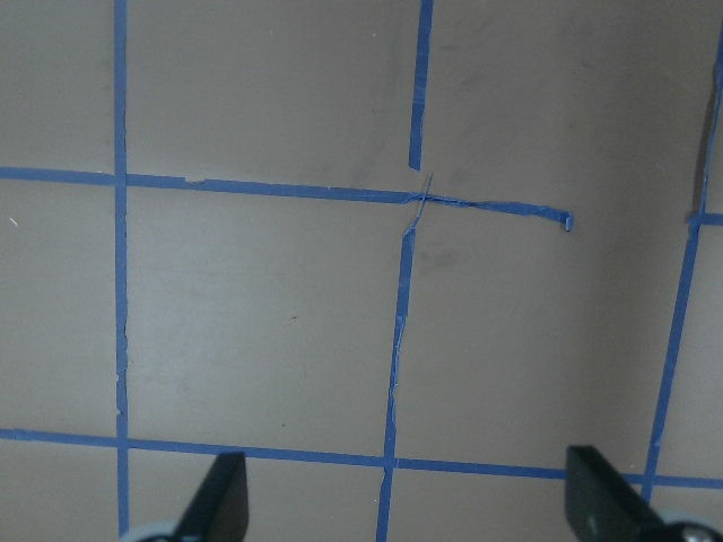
The camera is separated from the spot at 156,173 by 17.3 in.
The estimated depth of the spot at 586,112 from the camera is 16.6 in.
distance from the spot at 505,26 to the spot at 314,165 is roughly 7.3 in
The distance from the camera to the spot at 505,26 is 16.2 in.
The estimated distance from the spot at 77,381 to the spot at 241,20 is 13.5 in.
Taking depth into account, the spot at 156,173 and the spot at 151,234 are 2.0 in apart.
